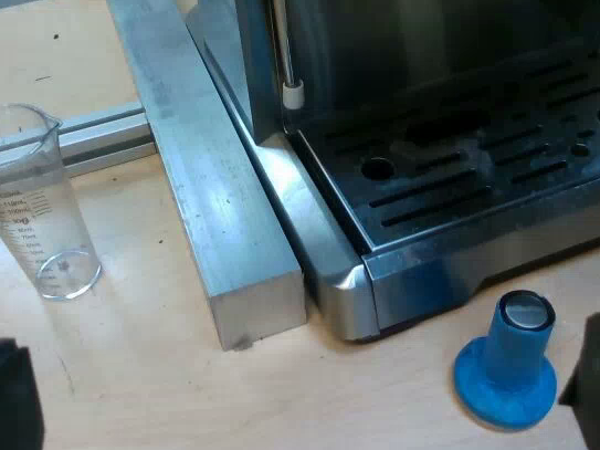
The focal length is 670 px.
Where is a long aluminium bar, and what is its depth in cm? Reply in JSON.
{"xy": [206, 185], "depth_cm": 40.3}
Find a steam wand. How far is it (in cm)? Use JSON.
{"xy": [285, 42], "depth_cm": 37.3}
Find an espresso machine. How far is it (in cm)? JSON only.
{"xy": [449, 108], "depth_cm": 42.5}
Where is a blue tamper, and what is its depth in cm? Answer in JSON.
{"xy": [509, 362], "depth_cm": 31.5}
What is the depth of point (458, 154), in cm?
39.5
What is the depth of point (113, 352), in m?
0.391
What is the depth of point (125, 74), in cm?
58.5
